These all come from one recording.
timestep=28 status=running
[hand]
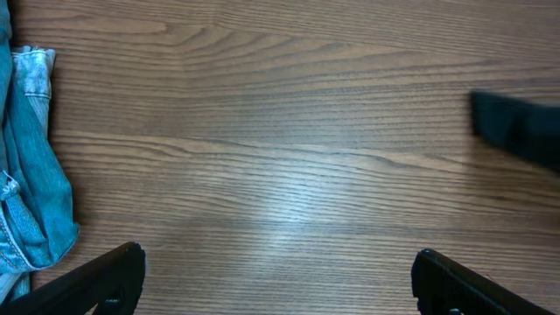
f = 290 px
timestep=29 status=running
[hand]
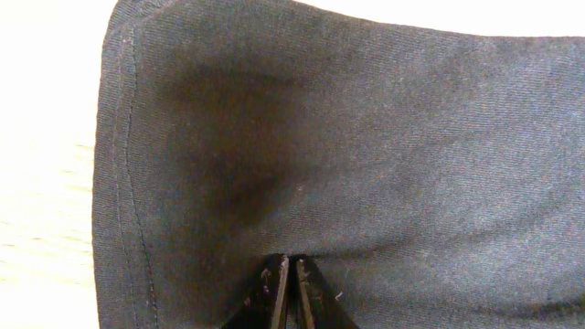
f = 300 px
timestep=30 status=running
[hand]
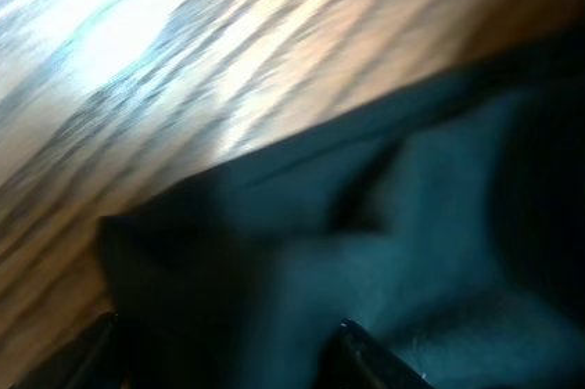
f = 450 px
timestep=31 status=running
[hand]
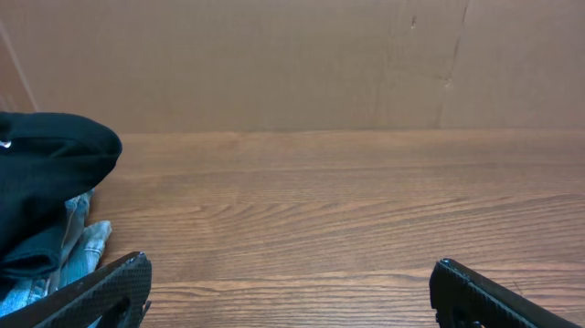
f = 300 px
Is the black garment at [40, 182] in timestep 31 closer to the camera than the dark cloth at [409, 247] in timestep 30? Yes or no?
no
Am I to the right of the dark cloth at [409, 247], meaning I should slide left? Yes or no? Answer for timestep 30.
no
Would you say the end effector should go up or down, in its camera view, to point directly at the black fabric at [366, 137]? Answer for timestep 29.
up
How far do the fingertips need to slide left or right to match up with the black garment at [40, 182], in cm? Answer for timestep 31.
18.6 cm left
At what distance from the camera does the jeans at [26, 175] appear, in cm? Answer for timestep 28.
20.8 cm
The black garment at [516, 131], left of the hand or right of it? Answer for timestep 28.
right
